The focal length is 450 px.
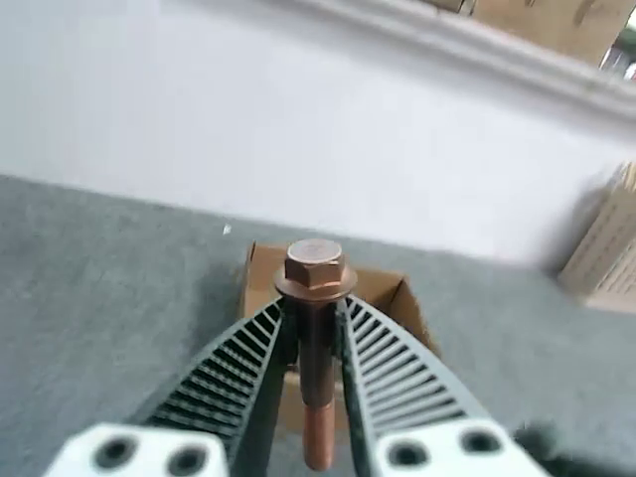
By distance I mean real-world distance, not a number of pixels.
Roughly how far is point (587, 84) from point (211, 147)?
0.426m

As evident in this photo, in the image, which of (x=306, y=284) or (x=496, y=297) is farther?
(x=496, y=297)

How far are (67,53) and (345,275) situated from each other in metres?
0.413

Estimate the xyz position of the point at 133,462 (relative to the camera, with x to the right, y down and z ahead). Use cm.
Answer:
(-2.9, 3.5, 7.0)

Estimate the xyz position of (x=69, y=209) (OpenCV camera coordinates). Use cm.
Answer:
(-25.1, -2.9, 45.4)

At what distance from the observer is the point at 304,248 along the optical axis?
119mm

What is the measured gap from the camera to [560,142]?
1.862 ft

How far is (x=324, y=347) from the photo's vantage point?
4.89 inches

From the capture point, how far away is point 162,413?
85 mm

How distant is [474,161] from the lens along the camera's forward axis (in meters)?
0.558

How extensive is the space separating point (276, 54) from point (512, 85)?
271mm

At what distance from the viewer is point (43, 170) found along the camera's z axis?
0.460m

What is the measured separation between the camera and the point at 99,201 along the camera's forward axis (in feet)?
1.585

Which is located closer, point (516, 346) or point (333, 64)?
point (333, 64)

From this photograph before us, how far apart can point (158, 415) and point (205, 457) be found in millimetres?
17

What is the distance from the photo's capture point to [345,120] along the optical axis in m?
0.497

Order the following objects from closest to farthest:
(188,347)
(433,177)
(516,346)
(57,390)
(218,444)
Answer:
(218,444) → (57,390) → (188,347) → (516,346) → (433,177)

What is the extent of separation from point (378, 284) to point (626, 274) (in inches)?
16.05

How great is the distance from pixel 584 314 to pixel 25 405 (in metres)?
0.652

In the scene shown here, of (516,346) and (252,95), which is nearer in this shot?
(252,95)

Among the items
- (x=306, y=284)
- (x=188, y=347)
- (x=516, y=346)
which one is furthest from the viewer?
(x=516, y=346)

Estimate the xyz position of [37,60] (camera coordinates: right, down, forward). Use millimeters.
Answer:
(-254, -161, 406)

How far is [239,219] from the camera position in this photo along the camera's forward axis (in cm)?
53.6
